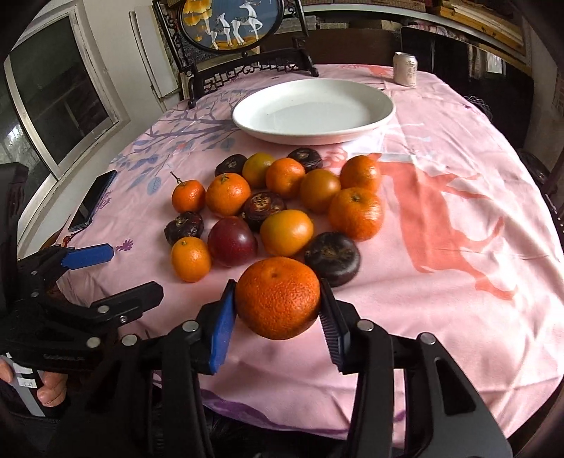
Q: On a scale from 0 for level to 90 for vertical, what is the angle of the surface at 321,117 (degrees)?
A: 2
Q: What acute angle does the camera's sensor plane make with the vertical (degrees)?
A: 50
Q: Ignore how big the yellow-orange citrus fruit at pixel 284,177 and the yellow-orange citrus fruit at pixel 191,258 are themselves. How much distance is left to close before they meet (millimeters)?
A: 78
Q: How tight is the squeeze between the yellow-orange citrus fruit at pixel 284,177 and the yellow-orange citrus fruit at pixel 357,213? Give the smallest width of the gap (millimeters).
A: 43
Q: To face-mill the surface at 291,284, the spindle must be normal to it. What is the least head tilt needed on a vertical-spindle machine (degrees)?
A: 18
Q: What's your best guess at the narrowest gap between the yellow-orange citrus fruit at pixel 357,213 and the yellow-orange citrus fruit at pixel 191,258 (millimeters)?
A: 95
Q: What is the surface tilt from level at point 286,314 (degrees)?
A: 36
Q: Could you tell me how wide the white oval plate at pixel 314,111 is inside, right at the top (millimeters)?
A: 243
